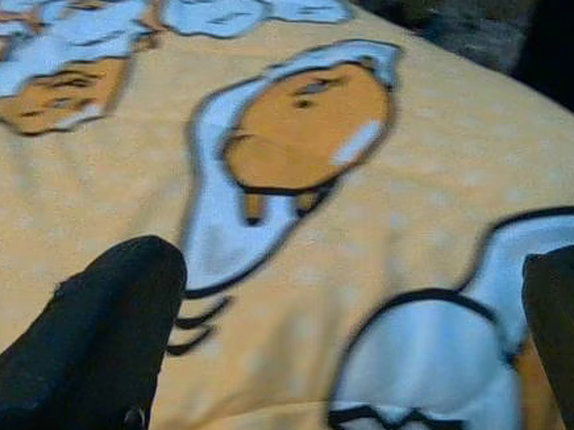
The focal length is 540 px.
Query: I'd like the distance from the camera to pixel column 491, row 175. A rough figure will do.
Result: ~0.32 m
Query: Can you tell if the blanket at column 281, row 255 is more than 0.6 m away from the camera? Answer yes or no.
Result: no
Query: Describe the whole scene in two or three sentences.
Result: A pale yellow-orange fabric printed with cartoon egg characters, with orange yolks and whitish-blue egg whites, fills most of the view. Two dark gripper fingers reach in from the lower left and right edges. A dark, unclear background shows in the upper right corner.
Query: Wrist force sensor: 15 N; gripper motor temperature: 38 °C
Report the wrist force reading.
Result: 15 N
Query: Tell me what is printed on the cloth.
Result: Cartoon egg characters are printed on the cloth.
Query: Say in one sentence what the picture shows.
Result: It shows a close, slightly blurry view of a light yellow-orange cloth with a cartoon egg print, seen between two dark gripper fingers.
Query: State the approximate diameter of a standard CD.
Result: A standard CD is about 12 centimetres in diameter.
